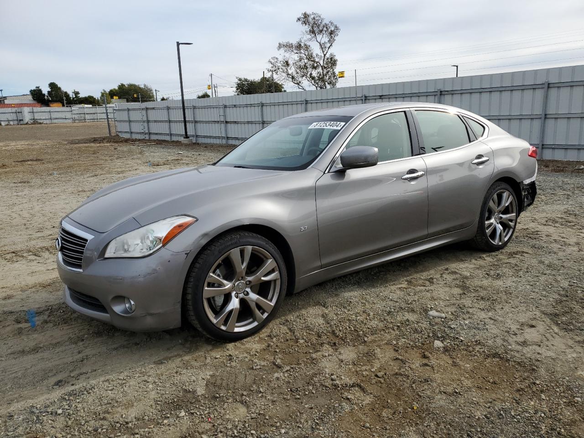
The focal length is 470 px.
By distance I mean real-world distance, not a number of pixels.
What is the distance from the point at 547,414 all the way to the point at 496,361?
53cm

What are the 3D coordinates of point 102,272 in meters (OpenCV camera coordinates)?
(-1.18, 0.33, 2.95)

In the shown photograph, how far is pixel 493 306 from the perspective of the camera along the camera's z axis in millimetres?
3703

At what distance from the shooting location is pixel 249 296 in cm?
324

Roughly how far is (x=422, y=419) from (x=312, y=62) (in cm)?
4972

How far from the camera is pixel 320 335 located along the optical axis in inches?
132

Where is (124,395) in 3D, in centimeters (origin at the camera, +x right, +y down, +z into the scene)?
(-96, 102, 272)

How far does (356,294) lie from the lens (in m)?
4.04

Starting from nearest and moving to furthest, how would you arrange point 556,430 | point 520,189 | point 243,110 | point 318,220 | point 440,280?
1. point 556,430
2. point 318,220
3. point 440,280
4. point 520,189
5. point 243,110

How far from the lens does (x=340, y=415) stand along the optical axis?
2479 mm

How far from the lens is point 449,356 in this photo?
2998 millimetres

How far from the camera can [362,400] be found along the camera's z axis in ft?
8.52

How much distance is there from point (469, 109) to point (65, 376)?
13.4 m

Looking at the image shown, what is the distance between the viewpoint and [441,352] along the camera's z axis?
10.0 ft

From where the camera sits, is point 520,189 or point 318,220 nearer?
point 318,220

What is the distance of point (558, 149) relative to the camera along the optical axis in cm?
1243

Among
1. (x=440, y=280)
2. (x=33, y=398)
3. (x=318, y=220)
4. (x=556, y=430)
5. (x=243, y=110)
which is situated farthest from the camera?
(x=243, y=110)

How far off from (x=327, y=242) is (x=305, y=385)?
3.88 ft

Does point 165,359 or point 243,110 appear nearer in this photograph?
point 165,359

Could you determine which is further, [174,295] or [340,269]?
[340,269]

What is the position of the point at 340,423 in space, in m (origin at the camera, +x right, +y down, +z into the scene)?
(0.25, 1.05, 2.42)

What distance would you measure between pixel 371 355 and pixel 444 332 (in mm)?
615

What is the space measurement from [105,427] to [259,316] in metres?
1.20
